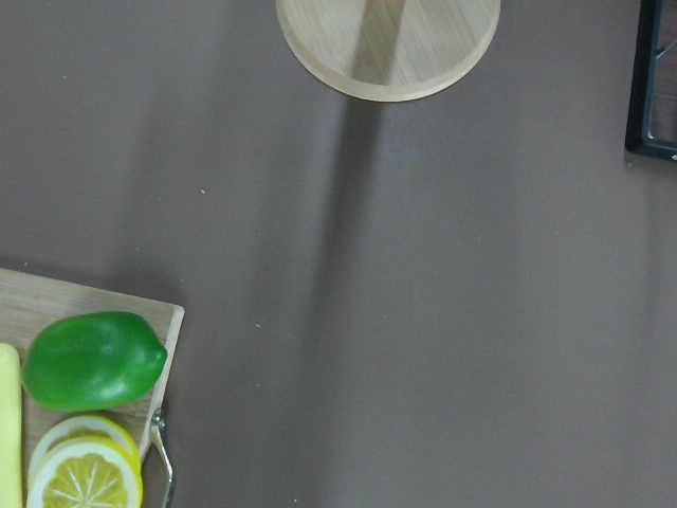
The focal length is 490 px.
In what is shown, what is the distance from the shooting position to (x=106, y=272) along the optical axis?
30.4cm

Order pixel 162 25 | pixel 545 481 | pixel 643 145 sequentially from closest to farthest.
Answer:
1. pixel 545 481
2. pixel 643 145
3. pixel 162 25

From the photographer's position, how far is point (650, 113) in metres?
0.308

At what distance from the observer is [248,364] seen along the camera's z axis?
29.5 cm

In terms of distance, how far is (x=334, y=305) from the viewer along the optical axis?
0.301 meters

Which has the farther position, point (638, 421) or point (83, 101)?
point (83, 101)

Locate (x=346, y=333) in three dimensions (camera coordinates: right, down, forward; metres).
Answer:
(0.004, 0.050, 0.298)

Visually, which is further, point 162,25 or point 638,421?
point 162,25

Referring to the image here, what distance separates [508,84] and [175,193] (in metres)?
0.229

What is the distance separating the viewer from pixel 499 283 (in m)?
0.302

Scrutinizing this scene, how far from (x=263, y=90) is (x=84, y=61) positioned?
12.3 centimetres

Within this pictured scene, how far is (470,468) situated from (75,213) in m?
0.288

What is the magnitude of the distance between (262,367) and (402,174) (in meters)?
0.149

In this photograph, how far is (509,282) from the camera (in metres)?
0.302

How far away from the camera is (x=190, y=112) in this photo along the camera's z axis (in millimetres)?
321

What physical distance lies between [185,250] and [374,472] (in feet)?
0.577

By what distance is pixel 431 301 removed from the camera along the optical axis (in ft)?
0.987

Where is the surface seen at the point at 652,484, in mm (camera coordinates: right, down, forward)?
(182, 135, 283)

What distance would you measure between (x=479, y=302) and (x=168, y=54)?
0.260 metres

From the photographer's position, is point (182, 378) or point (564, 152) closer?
point (182, 378)

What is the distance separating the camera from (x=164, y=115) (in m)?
0.321

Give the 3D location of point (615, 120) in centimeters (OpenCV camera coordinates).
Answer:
(18.0, -8.7, 31.9)

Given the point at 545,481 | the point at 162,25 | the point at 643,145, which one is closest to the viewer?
the point at 545,481
